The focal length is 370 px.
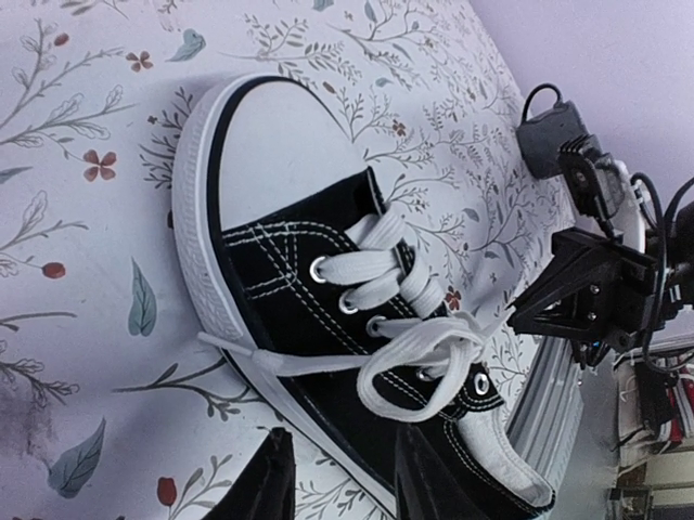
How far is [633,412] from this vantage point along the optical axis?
22.14 inches

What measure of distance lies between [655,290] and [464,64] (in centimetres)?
32.5

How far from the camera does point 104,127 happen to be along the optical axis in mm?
116

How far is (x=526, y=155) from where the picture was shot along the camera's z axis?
1.414 feet

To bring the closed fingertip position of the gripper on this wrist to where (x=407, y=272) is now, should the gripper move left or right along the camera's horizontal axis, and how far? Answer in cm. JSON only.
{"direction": "right", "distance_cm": 2.3}

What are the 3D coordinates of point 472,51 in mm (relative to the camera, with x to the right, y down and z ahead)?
(172, -273, 425)

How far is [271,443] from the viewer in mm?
80

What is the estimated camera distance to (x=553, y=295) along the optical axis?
0.699 ft

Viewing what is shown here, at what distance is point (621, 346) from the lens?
0.204 m

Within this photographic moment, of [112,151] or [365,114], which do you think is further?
[365,114]

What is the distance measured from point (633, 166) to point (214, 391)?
720mm

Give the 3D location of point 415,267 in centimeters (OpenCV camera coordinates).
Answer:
(2.7, 0.4, 13.5)

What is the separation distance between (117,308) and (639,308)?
288 millimetres

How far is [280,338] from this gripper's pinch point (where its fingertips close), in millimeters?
40

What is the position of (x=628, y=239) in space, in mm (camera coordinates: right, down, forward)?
(201, -11, 208)

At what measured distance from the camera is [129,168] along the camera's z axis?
121 mm

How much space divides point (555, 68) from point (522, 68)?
0.062 m

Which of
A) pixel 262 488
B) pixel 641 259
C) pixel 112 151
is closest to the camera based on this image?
pixel 262 488

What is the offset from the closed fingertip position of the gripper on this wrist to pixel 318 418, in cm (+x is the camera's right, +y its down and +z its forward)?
(-0.9, 0.6, 2.8)

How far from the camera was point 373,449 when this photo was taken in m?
0.132

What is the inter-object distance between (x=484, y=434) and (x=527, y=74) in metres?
0.624

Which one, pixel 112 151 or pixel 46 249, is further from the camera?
pixel 112 151

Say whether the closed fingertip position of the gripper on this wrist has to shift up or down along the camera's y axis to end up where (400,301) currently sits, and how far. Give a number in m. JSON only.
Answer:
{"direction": "up", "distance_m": 0.034}

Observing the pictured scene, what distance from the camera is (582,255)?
0.222 metres

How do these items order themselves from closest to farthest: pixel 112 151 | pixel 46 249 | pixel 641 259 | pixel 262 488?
pixel 262 488 < pixel 46 249 < pixel 112 151 < pixel 641 259

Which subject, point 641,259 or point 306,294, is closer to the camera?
point 306,294

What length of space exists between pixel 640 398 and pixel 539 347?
0.529 meters
